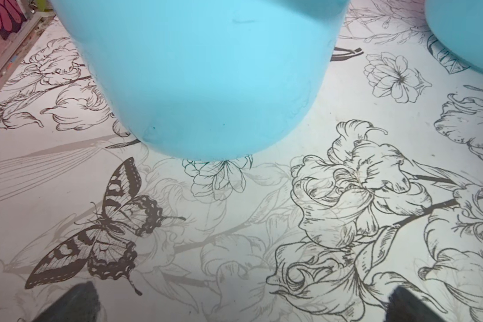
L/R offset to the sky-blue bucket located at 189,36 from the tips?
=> 0.8 in to the left.
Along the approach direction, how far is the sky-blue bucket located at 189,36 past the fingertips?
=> 2.4 in forward.
